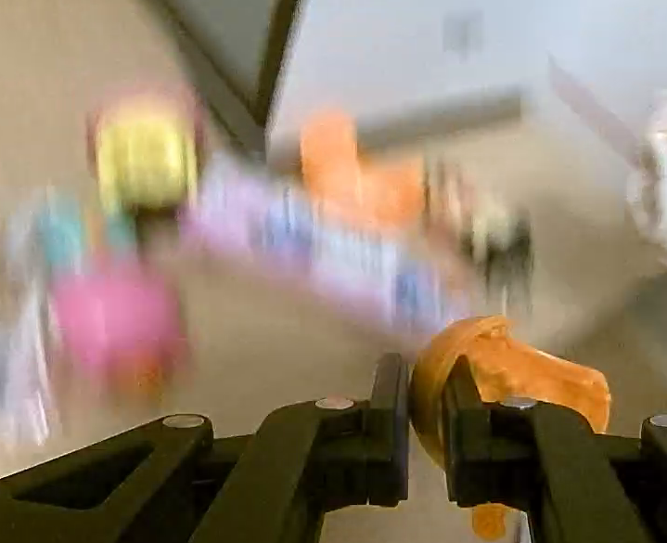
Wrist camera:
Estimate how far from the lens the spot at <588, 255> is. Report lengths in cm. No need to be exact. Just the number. 31
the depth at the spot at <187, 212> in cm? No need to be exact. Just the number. 27
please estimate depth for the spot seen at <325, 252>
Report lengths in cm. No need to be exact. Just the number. 27
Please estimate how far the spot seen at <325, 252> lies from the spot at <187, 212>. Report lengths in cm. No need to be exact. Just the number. 6
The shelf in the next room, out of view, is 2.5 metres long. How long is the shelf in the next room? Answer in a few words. 2.5 metres
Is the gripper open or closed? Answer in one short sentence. The gripper is partly open, with a gap between its two fingers.
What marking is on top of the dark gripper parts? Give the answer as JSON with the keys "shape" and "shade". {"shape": "round", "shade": "light grey"}
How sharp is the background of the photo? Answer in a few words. Very blurry, as if from motion
